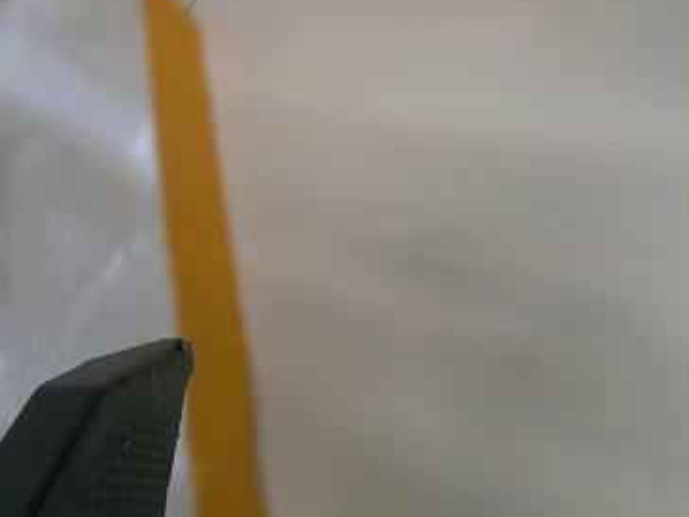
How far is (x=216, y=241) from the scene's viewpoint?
0.232 meters

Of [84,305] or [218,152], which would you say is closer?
[84,305]

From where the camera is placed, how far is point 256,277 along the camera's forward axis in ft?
0.760

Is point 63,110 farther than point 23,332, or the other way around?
point 63,110

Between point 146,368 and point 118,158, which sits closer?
point 146,368

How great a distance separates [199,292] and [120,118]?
0.172 ft

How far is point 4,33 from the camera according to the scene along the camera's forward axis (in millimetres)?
189

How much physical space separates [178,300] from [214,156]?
6.3 centimetres

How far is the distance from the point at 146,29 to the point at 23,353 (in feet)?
0.398

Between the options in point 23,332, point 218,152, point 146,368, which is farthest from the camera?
point 218,152

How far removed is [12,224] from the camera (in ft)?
0.552

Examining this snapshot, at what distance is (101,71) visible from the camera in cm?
21.3

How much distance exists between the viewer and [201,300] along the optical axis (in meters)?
0.213

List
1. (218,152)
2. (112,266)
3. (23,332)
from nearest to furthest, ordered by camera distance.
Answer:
(23,332), (112,266), (218,152)

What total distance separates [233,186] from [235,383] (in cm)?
6.7

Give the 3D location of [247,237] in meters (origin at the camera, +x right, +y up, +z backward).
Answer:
(-0.030, 0.006, -0.238)

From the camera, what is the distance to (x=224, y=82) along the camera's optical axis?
0.854 feet

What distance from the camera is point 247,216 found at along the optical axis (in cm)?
24.0

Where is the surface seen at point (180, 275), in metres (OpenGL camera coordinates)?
(-0.045, -0.005, -0.210)

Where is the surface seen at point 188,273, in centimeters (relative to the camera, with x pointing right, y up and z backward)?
(-4.4, -0.4, -21.2)

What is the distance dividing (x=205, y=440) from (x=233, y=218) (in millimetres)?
77

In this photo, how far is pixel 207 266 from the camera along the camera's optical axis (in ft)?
0.730

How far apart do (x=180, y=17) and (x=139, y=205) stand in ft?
0.280
